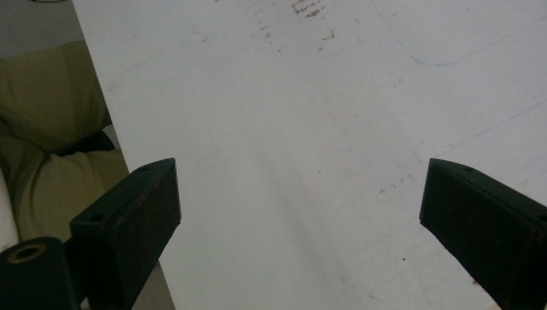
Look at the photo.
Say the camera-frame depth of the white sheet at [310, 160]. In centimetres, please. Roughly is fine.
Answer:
26 centimetres
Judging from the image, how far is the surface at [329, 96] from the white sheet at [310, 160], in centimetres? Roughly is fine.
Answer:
7 centimetres
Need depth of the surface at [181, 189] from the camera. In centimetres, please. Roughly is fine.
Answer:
26 centimetres
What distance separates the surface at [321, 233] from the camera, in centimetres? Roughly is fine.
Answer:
25 centimetres
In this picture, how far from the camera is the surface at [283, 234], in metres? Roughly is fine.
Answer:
0.25 metres
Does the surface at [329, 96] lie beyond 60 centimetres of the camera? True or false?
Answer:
False
